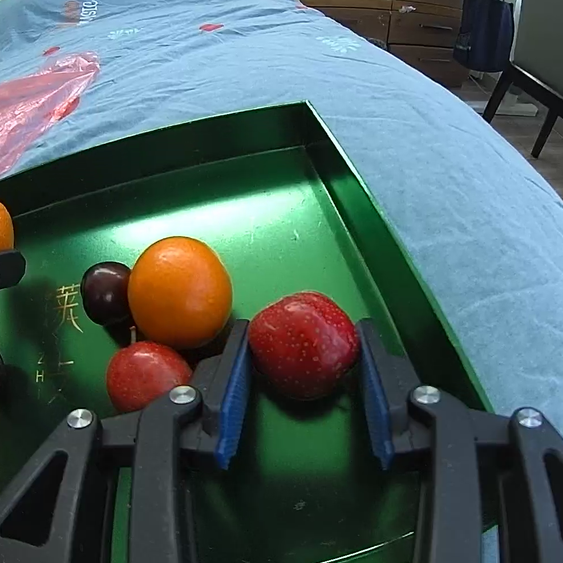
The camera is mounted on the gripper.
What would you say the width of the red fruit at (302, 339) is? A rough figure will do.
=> roughly 3 cm
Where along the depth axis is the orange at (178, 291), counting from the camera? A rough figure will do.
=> roughly 11 cm
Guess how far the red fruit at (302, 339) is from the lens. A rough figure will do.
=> roughly 10 cm
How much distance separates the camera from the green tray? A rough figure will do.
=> roughly 9 cm
